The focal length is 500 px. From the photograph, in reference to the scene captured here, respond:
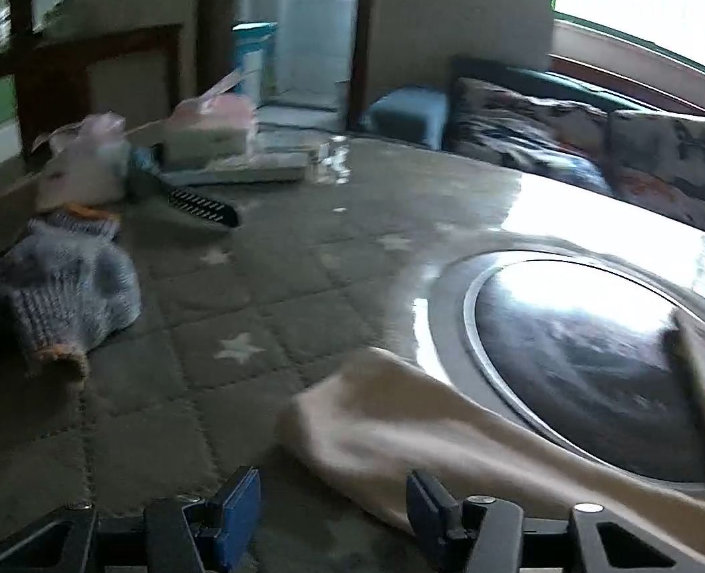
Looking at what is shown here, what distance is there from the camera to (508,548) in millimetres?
78

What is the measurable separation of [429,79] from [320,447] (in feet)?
6.714

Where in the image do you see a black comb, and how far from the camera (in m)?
(205, 209), 0.365 m

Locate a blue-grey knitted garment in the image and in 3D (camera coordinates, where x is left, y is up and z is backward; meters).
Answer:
[64,288], at (0.136, 0.003, -0.209)

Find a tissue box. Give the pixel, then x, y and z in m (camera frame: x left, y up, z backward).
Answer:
[211,124], at (0.135, 0.163, -0.457)

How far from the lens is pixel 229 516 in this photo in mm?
101

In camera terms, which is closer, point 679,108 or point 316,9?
point 679,108

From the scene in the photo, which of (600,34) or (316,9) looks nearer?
(600,34)

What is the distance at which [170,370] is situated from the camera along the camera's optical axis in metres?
0.231

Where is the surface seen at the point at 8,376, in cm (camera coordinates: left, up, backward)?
(18.0, -4.1, -21.2)

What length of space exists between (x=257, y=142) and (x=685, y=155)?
1823mm

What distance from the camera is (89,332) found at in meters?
0.222

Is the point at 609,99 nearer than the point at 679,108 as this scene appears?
Yes

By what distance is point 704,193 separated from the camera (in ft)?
5.261

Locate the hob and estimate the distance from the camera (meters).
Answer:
(584, 342), 0.295 meters

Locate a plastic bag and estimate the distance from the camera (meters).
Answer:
[86,162], 0.382 meters

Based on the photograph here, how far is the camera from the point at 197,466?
0.185 meters

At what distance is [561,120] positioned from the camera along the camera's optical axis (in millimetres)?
1702

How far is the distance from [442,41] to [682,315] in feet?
6.184

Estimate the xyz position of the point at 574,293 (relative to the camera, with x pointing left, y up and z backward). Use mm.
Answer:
(-166, -1, -346)

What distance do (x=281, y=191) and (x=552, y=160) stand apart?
1.426 metres

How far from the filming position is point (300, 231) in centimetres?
37.5
